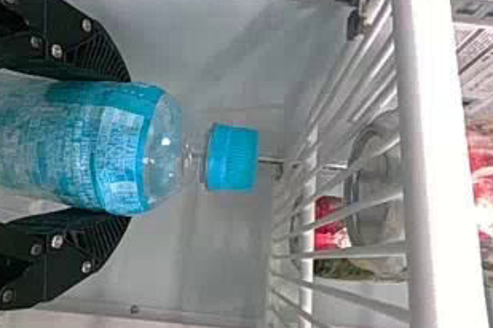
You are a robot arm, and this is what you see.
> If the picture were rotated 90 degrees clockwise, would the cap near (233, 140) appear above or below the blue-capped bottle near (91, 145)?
below
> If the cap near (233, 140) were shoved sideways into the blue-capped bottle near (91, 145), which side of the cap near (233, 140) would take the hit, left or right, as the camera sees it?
left
